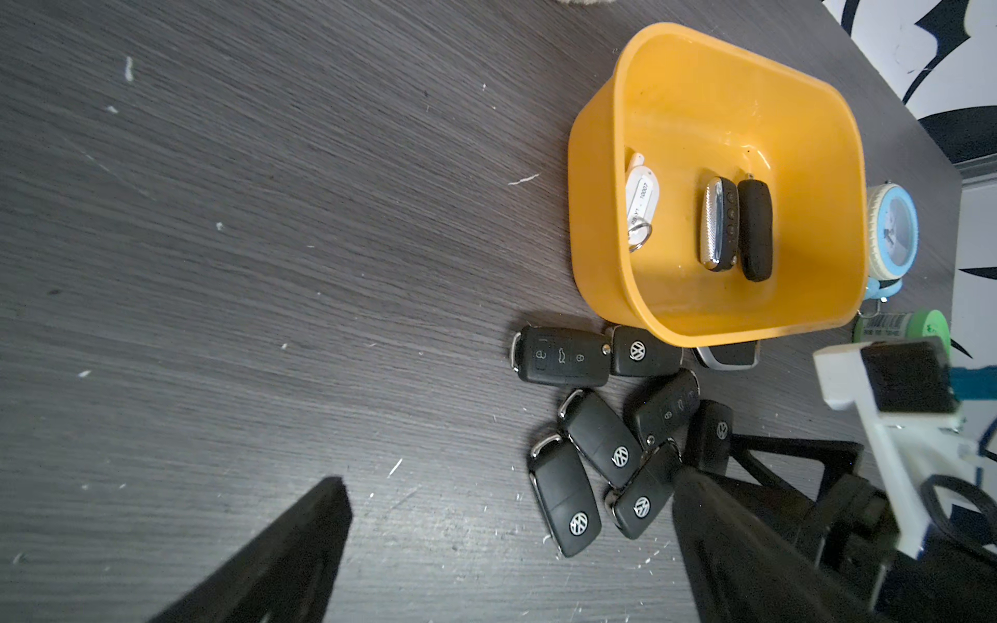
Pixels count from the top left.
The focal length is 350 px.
[request] Looking at the image, is the yellow box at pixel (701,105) situated on the gripper's left or right?
[reply] right
[request] Does the black car key at pixel (558,478) appear on the left or right relative to the tool tip?
[reply] right
[request] Distance the end effector must still advance to draw even with the yellow box in inches? Leave out the unit.
[reply] 9.1
[request] Find the distance between the black car key at pixel (558,478) and the camera. Use inches. Leave out the unit.
[reply] 8.3
